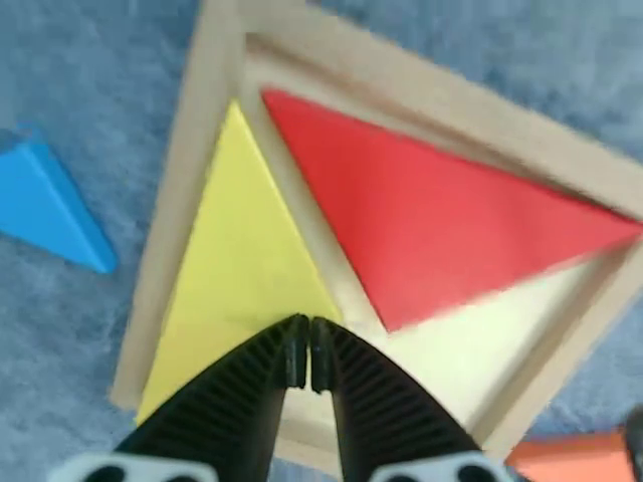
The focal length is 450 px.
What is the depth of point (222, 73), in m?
0.094
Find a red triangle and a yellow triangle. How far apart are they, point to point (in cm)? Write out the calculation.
Red triangle: pixel (433, 228), depth ~ 10.7 cm
Yellow triangle: pixel (236, 271), depth ~ 11.4 cm
Offset across the image ~ 4.9 cm
Depth offset = 11.4 - 10.7 = 0.7 cm
Total distance = sqrt(offset across the image**2 + depth offset**2) = sqrt(4.9**2 + 0.7**2) = 4.9 cm
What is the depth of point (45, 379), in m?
0.140
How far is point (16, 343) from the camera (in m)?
0.135
